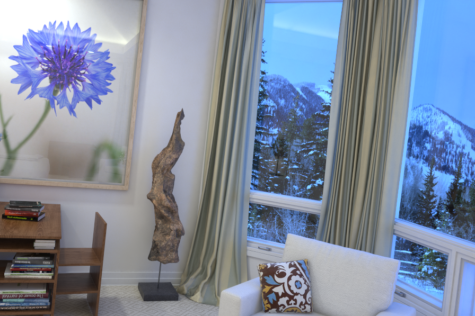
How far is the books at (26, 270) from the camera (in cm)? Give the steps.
Opposite edges: (5, 269), (53, 274)
Physical size ≈ 26.9 cm
Size in the image = √((53 − 5)² + (274 − 269)²) = 48 px
Focal length ≈ 470 px
Distance from the camera = focal length × physical size ÷ size in the image = 470 × 26.9 ÷ 48 = 263.4 cm
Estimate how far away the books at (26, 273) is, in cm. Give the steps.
Opposite edges: (4, 271), (53, 274)
Physical size ≈ 27.4 cm
Size in the image = √((53 − 4)² + (274 − 271)²) = 49 px
Distance from the camera = focal length × physical size ÷ size in the image = 470 × 27.4 ÷ 49 = 262.8 cm
